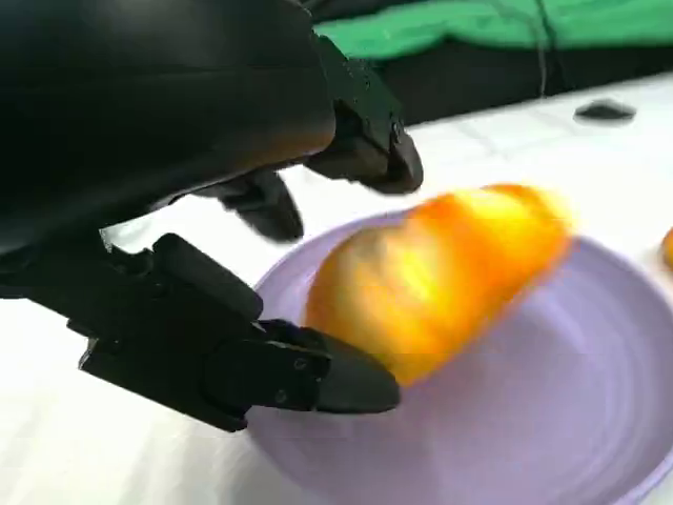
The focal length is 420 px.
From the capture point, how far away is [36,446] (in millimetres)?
197

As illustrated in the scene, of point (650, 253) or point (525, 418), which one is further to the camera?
point (650, 253)

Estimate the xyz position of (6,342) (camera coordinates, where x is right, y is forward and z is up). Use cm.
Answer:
(-21.9, 26.7, -5.8)

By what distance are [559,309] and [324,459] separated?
14.0cm

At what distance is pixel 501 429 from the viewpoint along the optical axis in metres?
0.168

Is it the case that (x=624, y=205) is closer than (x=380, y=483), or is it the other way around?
(x=380, y=483)

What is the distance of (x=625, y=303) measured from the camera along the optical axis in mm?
199

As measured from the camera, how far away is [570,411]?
170 millimetres

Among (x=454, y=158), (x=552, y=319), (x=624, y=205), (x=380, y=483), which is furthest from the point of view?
(x=454, y=158)

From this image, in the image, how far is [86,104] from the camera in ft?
0.178

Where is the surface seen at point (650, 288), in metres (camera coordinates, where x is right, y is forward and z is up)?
(0.144, 0.191, -0.016)

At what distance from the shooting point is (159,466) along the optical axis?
180mm

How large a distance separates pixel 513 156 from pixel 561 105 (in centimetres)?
15.7

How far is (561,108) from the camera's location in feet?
1.558

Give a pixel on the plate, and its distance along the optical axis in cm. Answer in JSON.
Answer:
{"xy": [588, 420], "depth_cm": 16.5}

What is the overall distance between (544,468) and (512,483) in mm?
14

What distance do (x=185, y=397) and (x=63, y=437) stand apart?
15.8 centimetres

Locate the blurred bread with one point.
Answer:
(441, 280)

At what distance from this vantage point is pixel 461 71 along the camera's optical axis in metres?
0.475
